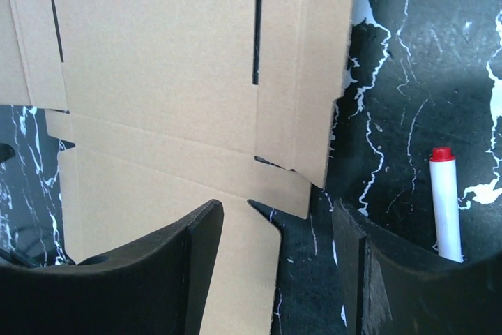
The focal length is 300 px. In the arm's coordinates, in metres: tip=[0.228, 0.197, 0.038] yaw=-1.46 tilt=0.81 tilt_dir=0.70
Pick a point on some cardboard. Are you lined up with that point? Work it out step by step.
Cardboard: at (170, 123)
Where the gripper would land if lowered straight down: (299, 193)
Error right in the image ≈ -0.099 m
Error up in the image ≈ 0.036 m
Image right, in the arm's axes = (cos(yaw), sin(yaw)) = (cos(-1.46), sin(-1.46)) = (0.111, -0.994)
Image up, in the arm's axes = (-sin(yaw), cos(yaw)) = (0.994, 0.111)
Move = error right × image right + error up × image up = -0.099 × (0.111, -0.994) + 0.036 × (0.994, 0.111) = (0.025, 0.102) m
New position = tip + move = (0.228, 0.197) + (0.025, 0.102) = (0.253, 0.299) m
Length of the move = √(0.025² + 0.102²) = 0.105 m
Lined up (within 0.02 m)? 0.105 ≥ 0.02, so no
